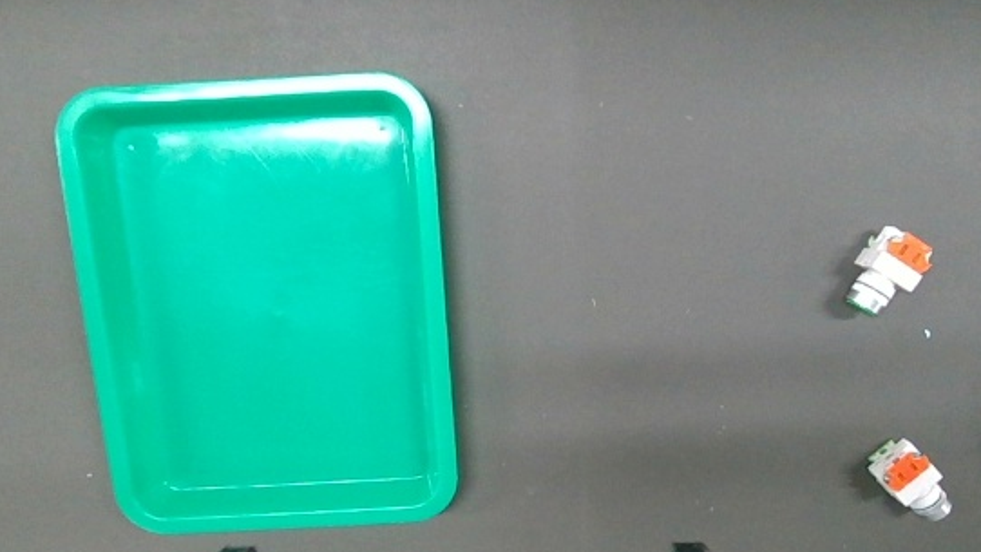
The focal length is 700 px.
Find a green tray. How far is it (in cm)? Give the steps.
Pixel: (256, 218)
Edges: (240, 80), (272, 527)
Size in the image = √((272 - 240)² + (527 - 80)²) = 448 px
Physical size ≈ 33.2 cm
Distance from the camera = focal length · physical size / size in the image = 700 · 33.2 / 448 = 51.9 cm
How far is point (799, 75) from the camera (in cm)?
50.9
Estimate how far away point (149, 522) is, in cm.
53.8
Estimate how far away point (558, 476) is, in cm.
56.5
